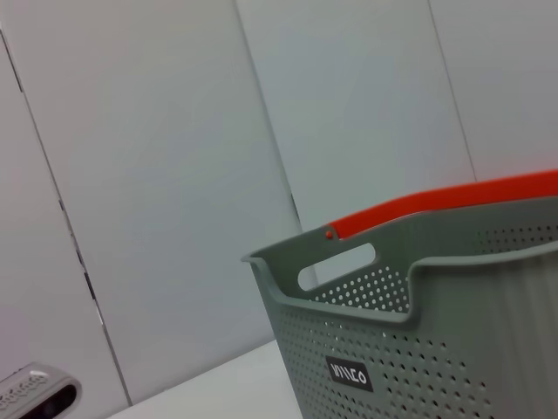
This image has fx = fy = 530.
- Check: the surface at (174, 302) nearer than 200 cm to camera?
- yes
